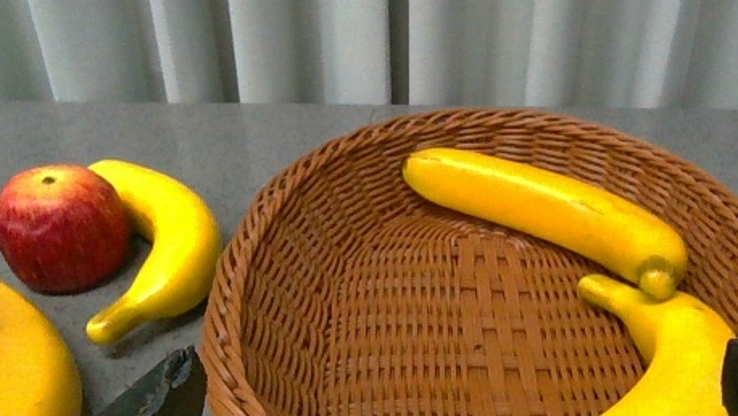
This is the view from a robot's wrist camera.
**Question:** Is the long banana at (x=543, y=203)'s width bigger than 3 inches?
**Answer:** no

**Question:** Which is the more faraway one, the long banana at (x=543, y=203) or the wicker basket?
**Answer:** the long banana

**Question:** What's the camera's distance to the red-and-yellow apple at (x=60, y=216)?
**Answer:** about 13.8 inches

